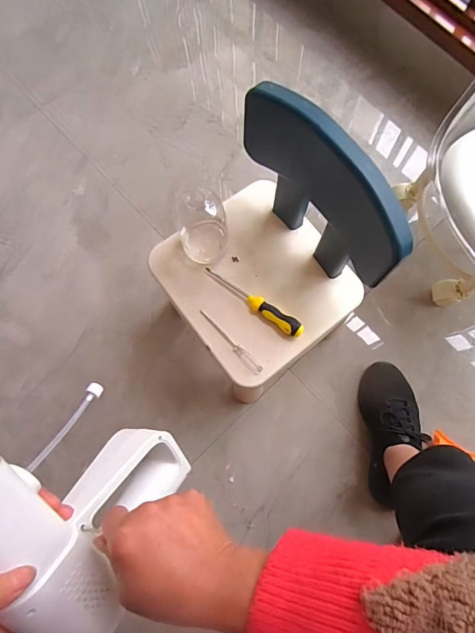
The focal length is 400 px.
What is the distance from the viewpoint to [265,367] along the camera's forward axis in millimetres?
534

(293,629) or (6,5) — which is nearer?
(293,629)

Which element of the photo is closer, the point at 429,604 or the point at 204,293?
the point at 429,604

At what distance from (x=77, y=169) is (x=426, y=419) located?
2.900 ft

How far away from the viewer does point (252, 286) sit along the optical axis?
56.4cm

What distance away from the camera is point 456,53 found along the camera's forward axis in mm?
833

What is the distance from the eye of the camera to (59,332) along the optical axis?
0.802m

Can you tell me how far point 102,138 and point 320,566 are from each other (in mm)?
930

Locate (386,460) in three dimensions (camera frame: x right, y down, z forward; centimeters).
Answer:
(24.1, 23.2, 62.2)

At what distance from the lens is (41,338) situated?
805 mm

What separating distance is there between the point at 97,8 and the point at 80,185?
51.3cm

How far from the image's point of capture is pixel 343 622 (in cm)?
22.9

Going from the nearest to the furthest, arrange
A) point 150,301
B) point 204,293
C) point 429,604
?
point 429,604, point 204,293, point 150,301

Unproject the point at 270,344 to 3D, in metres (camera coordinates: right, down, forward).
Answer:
(0.046, 0.038, 0.540)

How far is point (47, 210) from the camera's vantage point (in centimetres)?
87.0

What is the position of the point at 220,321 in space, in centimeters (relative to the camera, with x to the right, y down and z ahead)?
(-2.2, 0.7, 55.8)

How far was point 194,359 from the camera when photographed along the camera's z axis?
30.59 inches

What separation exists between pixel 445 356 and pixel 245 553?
0.655 metres

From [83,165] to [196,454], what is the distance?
2.159 feet

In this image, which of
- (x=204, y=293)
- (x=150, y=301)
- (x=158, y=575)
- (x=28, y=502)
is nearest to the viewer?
(x=158, y=575)

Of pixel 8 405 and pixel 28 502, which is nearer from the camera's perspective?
pixel 28 502

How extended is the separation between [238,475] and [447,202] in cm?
58.9

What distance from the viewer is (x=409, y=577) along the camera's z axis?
22.3 cm
